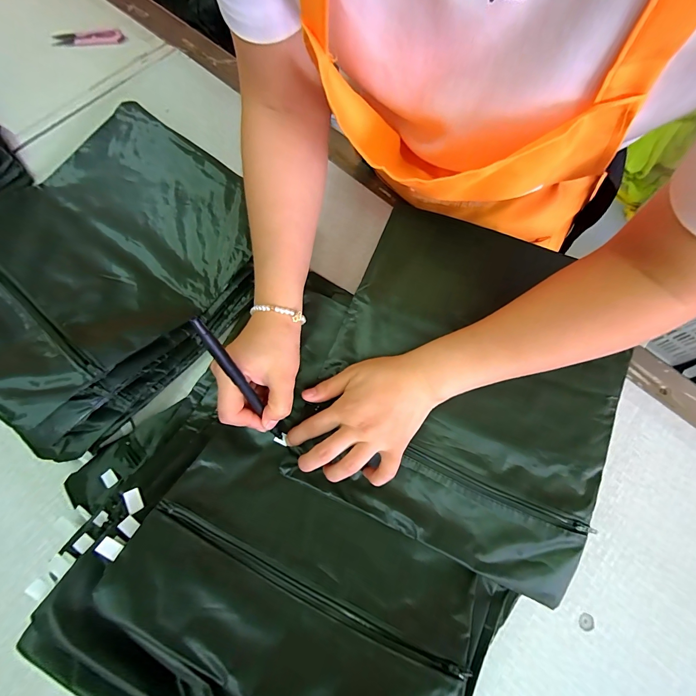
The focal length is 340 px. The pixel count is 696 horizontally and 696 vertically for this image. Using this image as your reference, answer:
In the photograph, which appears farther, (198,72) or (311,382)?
(198,72)

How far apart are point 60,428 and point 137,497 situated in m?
0.100

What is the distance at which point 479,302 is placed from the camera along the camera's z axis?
1.132 feet

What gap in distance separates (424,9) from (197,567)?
0.387 metres

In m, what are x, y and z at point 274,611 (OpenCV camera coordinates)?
(-0.056, 0.203, 0.260)

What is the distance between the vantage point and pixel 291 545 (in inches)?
11.44

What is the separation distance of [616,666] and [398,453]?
269mm

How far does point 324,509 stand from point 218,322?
0.223m

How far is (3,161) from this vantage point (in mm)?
410

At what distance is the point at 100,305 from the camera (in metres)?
0.355

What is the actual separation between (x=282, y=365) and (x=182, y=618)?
19.4 cm

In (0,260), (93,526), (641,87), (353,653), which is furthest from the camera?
(0,260)

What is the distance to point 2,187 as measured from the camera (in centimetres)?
40.5

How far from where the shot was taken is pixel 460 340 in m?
0.294

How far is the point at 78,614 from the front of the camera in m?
0.234

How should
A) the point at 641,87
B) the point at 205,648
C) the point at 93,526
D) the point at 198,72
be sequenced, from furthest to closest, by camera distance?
the point at 198,72 > the point at 93,526 > the point at 205,648 > the point at 641,87

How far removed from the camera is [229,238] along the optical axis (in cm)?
38.3

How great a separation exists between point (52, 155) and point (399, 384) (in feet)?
1.750

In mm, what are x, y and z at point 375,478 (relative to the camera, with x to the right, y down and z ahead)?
(25, 118, 306)

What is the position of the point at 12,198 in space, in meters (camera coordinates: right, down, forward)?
(-0.389, -0.173, 0.392)

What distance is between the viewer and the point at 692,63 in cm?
14.5

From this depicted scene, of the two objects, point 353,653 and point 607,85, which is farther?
point 353,653

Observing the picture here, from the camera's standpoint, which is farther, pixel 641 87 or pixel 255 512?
pixel 255 512
